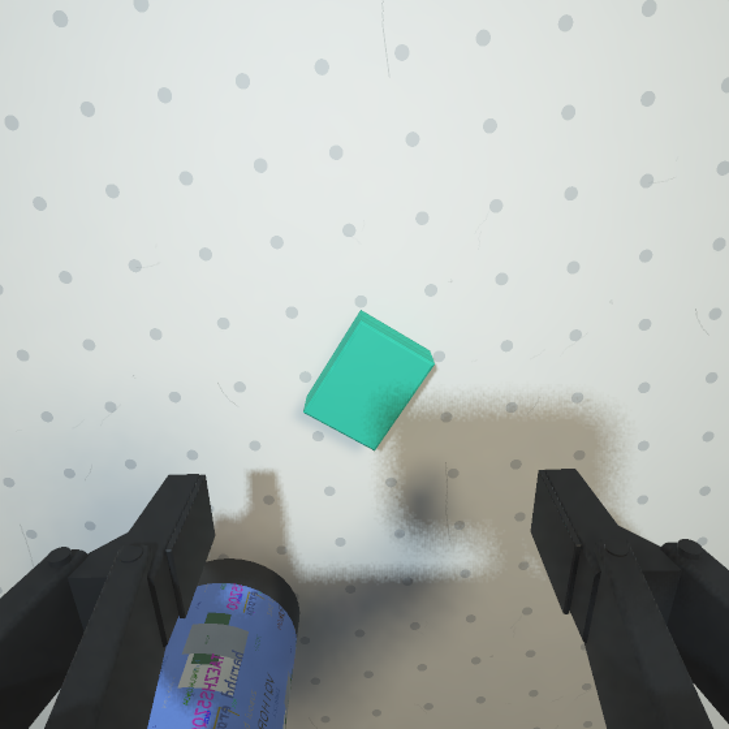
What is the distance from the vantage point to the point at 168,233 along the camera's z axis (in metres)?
0.19

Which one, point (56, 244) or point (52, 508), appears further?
point (52, 508)

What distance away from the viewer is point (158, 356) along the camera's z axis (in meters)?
0.21

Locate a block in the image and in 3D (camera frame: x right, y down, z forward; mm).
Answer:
(369, 380), at (2, 6, 195)

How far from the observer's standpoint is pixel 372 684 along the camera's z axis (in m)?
0.27

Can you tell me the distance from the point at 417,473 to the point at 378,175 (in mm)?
116

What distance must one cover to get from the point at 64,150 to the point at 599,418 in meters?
0.22

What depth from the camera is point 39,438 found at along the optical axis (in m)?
0.22

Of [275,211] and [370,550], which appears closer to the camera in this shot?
[275,211]

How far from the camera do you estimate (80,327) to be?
0.671 ft

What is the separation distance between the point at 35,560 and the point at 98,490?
0.05m

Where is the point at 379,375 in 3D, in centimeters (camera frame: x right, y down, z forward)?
(0.5, 0.4, 19.4)

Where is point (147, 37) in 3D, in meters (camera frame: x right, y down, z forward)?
(-0.067, -0.102, 0.173)

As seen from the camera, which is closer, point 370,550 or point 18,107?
point 18,107

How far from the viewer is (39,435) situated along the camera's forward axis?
0.22 meters

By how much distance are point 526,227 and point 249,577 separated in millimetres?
176

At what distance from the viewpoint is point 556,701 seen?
0.890ft

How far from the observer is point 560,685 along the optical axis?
0.27 m
